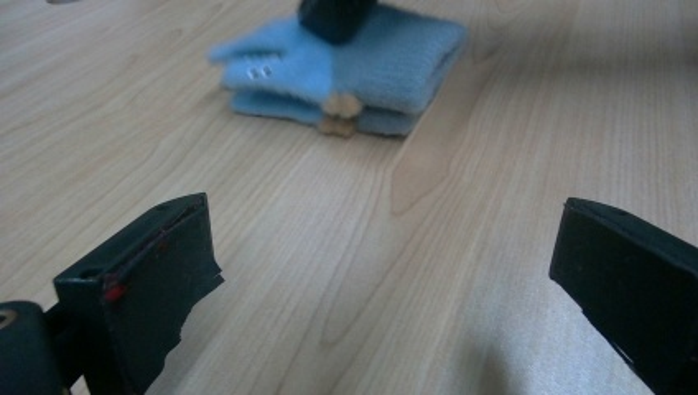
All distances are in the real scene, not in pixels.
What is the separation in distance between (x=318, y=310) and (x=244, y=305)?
0.088ft

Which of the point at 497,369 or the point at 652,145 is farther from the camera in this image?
the point at 652,145

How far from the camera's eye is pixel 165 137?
7.56 inches

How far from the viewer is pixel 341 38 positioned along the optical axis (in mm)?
180

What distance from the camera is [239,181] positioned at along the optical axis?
0.547 ft

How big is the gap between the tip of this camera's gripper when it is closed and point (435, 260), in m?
0.034

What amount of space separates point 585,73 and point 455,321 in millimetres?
176

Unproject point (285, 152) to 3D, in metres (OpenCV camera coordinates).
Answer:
(-0.032, -0.023, 0.178)

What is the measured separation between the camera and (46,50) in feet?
0.893

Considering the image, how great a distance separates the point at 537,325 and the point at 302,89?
143 mm

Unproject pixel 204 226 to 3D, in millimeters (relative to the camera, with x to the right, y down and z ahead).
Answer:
(-33, 7, 82)

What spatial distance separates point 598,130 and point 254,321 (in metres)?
0.180

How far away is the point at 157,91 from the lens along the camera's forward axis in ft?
0.731

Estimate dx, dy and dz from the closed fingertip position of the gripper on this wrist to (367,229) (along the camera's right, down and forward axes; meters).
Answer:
(-0.002, 0.005, 0.031)

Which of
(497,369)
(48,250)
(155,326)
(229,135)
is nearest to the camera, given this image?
(155,326)

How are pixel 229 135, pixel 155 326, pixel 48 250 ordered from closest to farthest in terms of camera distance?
1. pixel 155 326
2. pixel 48 250
3. pixel 229 135

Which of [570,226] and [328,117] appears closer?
[570,226]

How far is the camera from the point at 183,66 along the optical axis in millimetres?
241

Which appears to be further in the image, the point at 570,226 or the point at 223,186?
the point at 223,186

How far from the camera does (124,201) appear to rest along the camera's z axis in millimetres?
164

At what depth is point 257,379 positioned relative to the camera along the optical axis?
11.1cm

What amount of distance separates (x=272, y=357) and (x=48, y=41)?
12.76 inches

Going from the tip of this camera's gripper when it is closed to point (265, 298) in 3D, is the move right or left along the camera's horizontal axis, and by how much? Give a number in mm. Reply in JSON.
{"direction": "left", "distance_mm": 39}

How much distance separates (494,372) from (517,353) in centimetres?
1.0

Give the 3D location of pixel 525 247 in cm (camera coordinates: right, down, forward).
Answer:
(6.7, 1.9, 13.5)

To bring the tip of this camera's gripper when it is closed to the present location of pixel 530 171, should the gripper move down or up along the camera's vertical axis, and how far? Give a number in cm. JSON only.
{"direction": "up", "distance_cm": 1.9}

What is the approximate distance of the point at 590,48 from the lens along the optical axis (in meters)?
0.223
